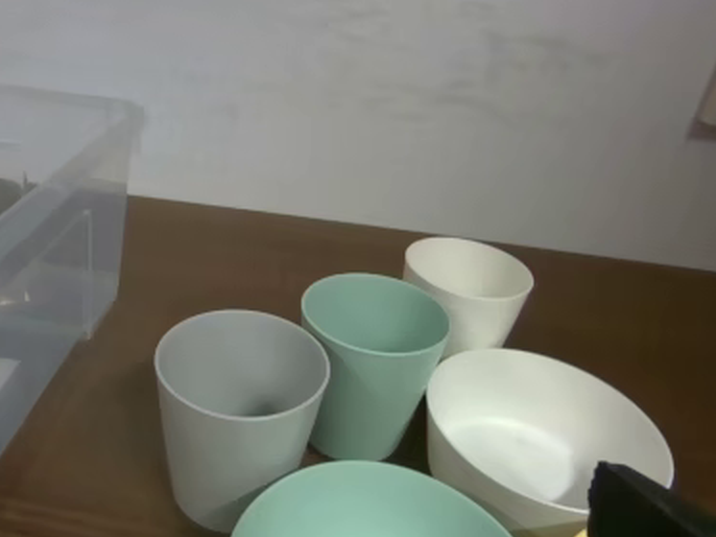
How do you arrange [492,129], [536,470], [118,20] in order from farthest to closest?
[492,129] → [118,20] → [536,470]

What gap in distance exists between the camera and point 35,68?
1.782 ft

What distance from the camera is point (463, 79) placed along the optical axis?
57.8 cm

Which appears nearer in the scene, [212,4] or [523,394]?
[523,394]

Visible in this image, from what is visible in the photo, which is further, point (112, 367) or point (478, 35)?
point (478, 35)

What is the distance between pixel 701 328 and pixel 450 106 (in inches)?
11.10

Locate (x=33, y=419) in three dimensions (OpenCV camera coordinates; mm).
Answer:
(-178, 83, 318)

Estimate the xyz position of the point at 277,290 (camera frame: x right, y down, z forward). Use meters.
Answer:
(-0.066, 0.018, 0.492)

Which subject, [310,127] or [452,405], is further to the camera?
[310,127]

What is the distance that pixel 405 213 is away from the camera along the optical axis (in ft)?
2.093

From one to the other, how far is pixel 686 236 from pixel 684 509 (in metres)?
0.648

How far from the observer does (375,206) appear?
631 mm

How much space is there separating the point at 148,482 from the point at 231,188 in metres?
0.367

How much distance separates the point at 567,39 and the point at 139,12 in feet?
1.222

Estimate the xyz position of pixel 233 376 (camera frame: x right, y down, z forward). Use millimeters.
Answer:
(-64, 55, 310)

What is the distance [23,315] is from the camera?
0.909ft

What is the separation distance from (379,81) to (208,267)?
231 millimetres

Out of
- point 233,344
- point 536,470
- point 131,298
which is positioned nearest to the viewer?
point 233,344

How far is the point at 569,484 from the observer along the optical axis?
35.8 centimetres

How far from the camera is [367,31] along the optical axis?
0.552 metres

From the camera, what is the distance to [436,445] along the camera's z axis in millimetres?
308

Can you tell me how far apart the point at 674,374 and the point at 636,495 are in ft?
1.459

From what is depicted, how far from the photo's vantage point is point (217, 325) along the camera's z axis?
29.9 cm
